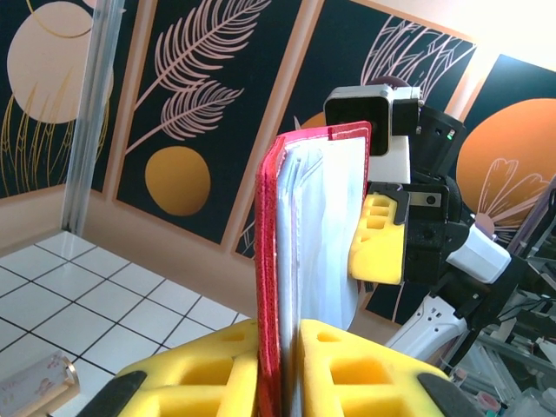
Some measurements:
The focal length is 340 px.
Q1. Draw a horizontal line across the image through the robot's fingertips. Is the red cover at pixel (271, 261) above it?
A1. Yes.

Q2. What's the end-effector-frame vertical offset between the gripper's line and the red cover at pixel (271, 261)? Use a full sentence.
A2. Looking through the wrist camera, the vertical separation between the gripper's forward line and the red cover at pixel (271, 261) is 3.2 cm up.

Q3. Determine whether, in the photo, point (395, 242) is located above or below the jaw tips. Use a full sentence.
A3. In the photo, point (395, 242) is above the jaw tips.

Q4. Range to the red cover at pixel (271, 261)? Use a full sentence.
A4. In camera coordinates, the red cover at pixel (271, 261) has a depth of 7.0 cm.

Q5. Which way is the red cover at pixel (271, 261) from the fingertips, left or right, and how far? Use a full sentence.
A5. To line the gripper up with the red cover at pixel (271, 261), it needs to move 0.2 cm left.

